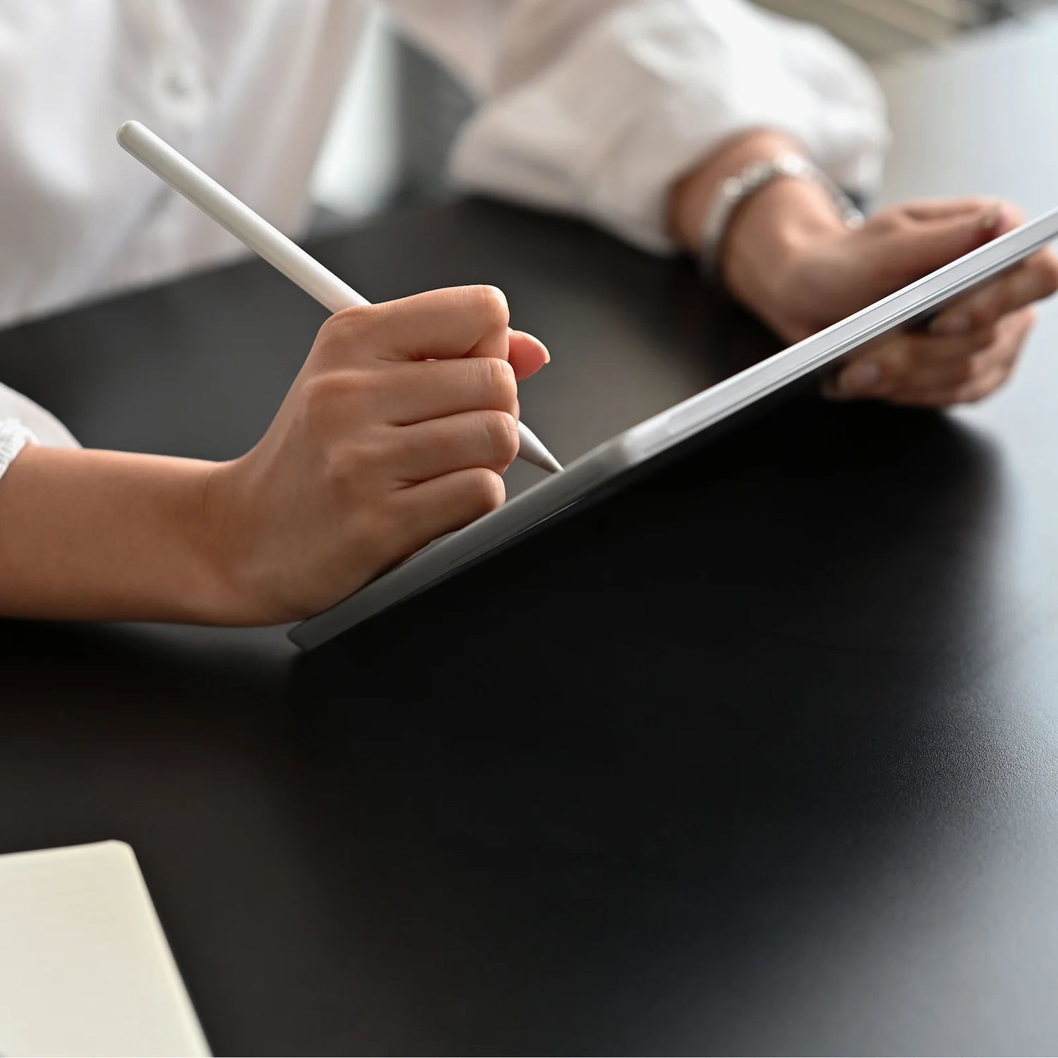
pixel (171, 797) to the white stylus at (266, 242) straight line: 16 cm
distance pixel (55, 831) to pixel (982, 909): 25 cm
depth at the white stylus at (266, 242): 53 cm
